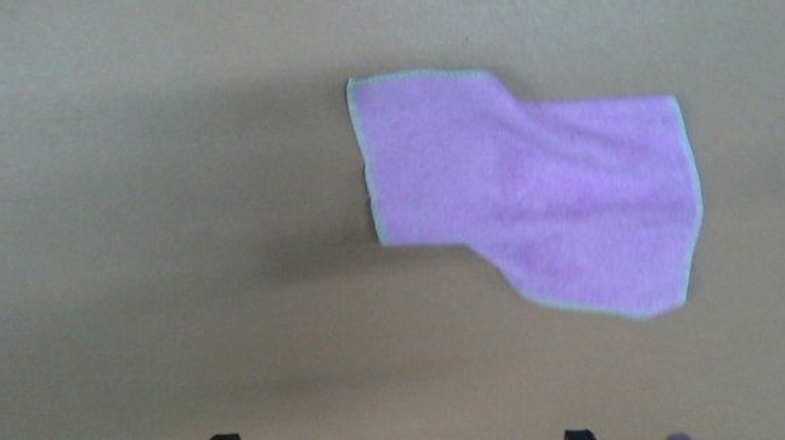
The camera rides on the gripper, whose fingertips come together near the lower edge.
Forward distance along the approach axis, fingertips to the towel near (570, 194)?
about 24 cm
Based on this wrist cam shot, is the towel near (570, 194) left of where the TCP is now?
no
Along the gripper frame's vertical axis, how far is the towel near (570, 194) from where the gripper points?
up: 7 cm
